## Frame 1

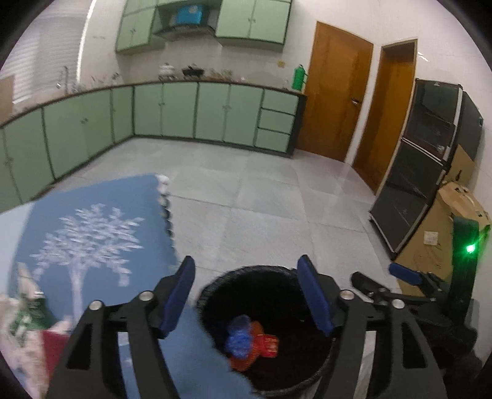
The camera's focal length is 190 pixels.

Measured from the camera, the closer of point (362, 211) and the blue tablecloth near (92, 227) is the blue tablecloth near (92, 227).
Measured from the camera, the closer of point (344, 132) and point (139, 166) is point (139, 166).
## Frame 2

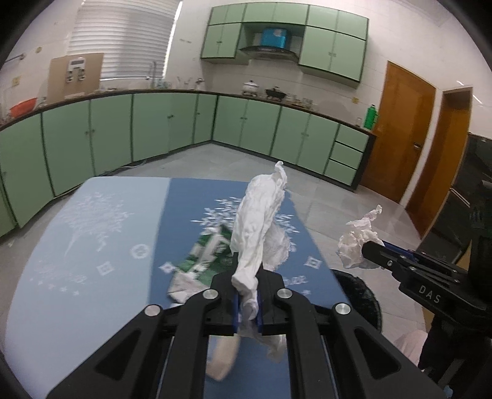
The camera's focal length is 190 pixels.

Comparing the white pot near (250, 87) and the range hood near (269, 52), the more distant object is the white pot.
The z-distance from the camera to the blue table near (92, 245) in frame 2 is 0.24 metres.
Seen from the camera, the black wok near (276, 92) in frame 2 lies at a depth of 2.08 metres.
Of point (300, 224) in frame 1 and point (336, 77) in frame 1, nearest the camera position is point (300, 224) in frame 1.
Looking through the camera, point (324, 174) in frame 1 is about 1.88 metres away.
